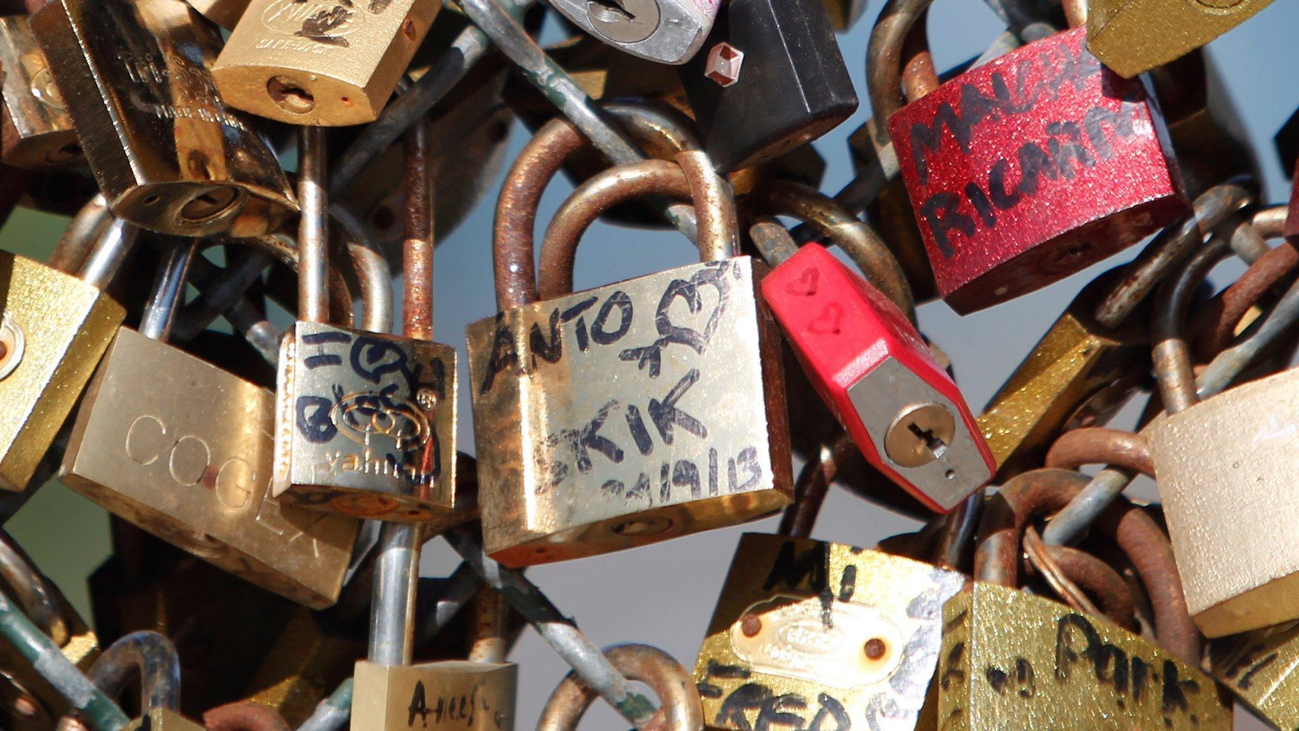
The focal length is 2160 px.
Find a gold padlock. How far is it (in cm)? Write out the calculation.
Position in the image: (624, 384)
Edge pixels: (612, 548), (639, 165)
Span in the image = √((639 − 612)² + (548 − 165)²) = 384 px
True span ≈ 6.5 cm
Distance = focal length × true span ÷ span in the image = 2160 × 6.5 ÷ 384 = 36.6 cm
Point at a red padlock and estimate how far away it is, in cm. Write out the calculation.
Position in the image: (876, 372)
Edge pixels: (759, 224), (966, 494)
Span in the image = √((966 − 759)² + (494 − 224)²) = 340 px
True span ≈ 5.6 cm
Distance = focal length × true span ÷ span in the image = 2160 × 5.6 ÷ 340 = 35.6 cm
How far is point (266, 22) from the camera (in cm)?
38.1
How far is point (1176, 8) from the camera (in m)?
0.350
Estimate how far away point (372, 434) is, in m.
0.372
